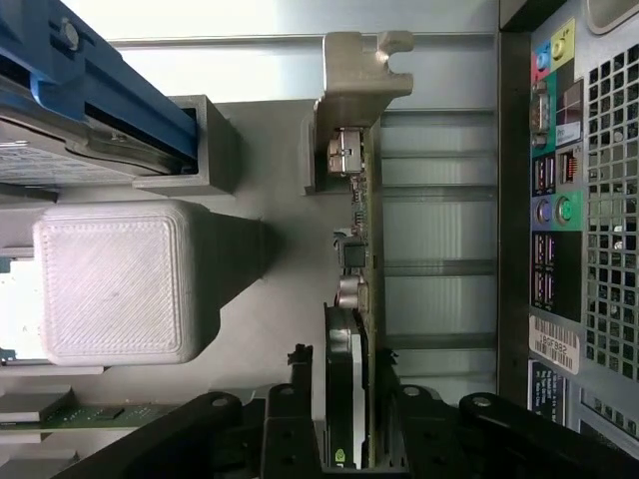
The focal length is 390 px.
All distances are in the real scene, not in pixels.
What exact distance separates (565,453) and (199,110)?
0.538ft

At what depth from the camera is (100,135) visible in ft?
0.35

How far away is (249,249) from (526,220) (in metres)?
0.13

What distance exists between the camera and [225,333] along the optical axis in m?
0.21

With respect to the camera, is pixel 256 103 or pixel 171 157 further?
pixel 256 103

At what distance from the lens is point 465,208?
207 millimetres

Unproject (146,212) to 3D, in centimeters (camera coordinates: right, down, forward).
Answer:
(-2.9, -0.5, 6.5)

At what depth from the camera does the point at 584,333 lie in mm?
154

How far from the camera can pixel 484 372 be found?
0.21 meters

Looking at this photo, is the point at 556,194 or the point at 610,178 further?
the point at 556,194

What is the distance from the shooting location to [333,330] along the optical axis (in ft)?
0.45

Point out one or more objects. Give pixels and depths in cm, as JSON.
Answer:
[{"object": "gpu", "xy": [344, 343], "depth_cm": 13.2}, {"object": "silvery bracket", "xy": [354, 80], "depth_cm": 8.2}]

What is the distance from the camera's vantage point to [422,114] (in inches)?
8.10

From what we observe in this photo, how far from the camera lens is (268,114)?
20.3cm

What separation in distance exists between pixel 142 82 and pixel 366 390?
12.0 centimetres

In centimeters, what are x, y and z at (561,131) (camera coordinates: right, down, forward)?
(10.3, -4.8, 16.5)

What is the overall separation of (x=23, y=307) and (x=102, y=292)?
0.17 metres

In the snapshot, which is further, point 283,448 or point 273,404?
point 273,404
